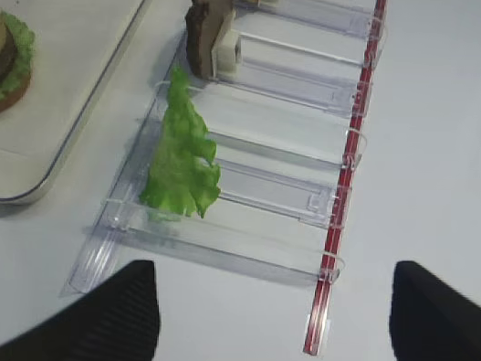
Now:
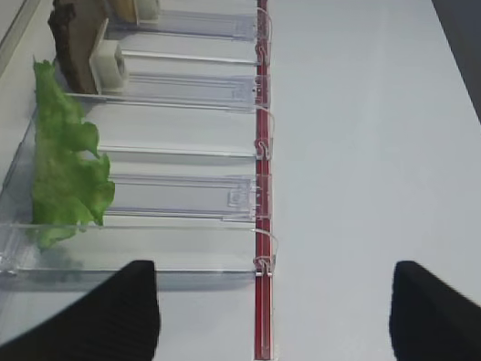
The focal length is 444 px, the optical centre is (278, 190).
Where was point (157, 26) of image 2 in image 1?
[276, 9]
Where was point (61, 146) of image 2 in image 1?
[183, 146]
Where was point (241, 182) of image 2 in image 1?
[323, 188]
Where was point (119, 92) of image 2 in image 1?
[231, 76]
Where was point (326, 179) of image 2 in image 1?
[401, 202]
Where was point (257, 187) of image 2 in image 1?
[336, 197]
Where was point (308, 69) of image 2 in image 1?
[412, 80]
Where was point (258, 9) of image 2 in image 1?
[377, 5]
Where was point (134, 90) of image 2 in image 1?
[245, 76]
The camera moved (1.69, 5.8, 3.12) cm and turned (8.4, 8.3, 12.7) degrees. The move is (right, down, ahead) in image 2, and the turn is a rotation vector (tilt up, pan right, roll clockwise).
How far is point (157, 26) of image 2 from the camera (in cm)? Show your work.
In image 1: (276, 9)
Lens distortion: small
Without the rotation = (276, 9) rotated by (-8.4, -8.3, -12.7) degrees = (181, 90)
Shift in y = 90 - 26 = 64 px
Pixels from centre = 90 - 190 = -100 px
Depth = (focal length * move down - pixels from centre * move ahead) / shift = (444 * 5.8 - (-100) * 3.12) / 64 = (2575.2 - (-312)) / 64 = 2887.2 / 64 = 45.1 cm
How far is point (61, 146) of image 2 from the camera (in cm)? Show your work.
In image 1: (183, 146)
Lens distortion: small
Without the rotation = (183, 146) rotated by (-8.4, -8.3, -12.7) degrees = (113, 241)
Shift in y = 241 - 146 = 95 px
Pixels from centre = 241 - 190 = 51 px
Depth = (focal length * move down - pixels from centre * move ahead) / shift = (444 * 5.8 - 51 * 3.12) / 95 = (2575.2 - 159.12) / 95 = 2416.08 / 95 = 25.4 cm
